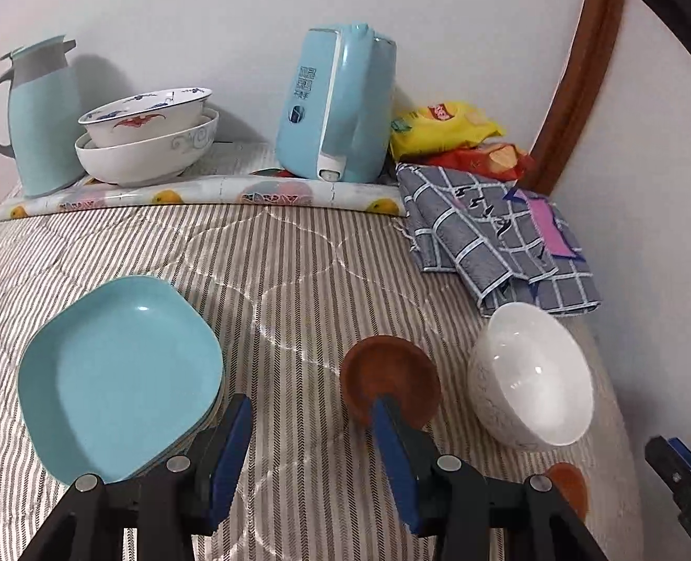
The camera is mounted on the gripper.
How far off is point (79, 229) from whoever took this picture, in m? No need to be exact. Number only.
0.28

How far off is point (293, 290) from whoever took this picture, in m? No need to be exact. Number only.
0.27

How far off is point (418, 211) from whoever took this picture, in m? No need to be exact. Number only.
0.33

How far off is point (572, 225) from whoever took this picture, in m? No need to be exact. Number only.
0.50

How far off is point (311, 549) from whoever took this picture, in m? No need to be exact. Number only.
0.14

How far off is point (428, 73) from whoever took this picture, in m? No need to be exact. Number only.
0.44

